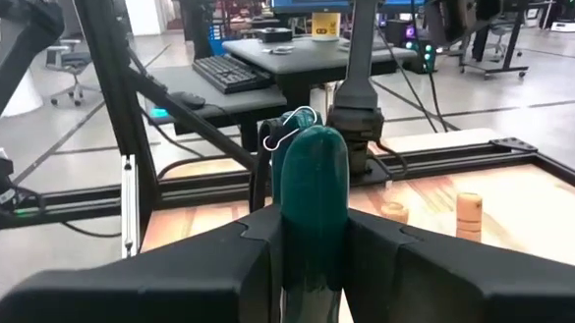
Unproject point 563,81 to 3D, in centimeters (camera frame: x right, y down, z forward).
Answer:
(346.1, -99.7, 406.0)

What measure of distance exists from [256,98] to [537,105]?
3800mm

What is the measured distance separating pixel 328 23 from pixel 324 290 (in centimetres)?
123.1

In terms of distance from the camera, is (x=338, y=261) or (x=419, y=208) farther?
(x=419, y=208)

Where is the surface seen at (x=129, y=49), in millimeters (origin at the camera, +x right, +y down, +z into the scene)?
(-214, -151, 424)

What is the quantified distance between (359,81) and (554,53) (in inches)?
247.33

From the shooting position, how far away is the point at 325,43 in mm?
1136

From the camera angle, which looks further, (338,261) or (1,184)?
(1,184)

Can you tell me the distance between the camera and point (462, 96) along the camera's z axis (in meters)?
3.77

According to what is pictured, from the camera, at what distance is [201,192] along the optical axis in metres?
0.55

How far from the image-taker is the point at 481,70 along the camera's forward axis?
4629 millimetres

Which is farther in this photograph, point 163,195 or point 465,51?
point 465,51

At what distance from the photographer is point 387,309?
0.06m

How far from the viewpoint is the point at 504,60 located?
455.5cm

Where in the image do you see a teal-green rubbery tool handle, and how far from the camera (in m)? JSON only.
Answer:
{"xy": [309, 197], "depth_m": 0.083}

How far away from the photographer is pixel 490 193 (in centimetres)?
55.2

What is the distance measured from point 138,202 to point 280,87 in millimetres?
519

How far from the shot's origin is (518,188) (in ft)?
1.84
